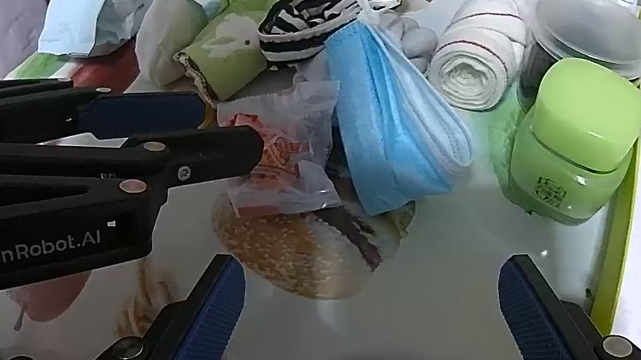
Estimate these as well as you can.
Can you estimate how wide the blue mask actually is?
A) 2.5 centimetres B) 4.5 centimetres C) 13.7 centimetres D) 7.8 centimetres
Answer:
B
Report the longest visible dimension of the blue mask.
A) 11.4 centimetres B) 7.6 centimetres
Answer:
B
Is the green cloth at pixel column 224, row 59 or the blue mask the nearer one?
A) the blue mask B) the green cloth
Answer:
A
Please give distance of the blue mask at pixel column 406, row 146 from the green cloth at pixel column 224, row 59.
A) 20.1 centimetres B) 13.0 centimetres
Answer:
B
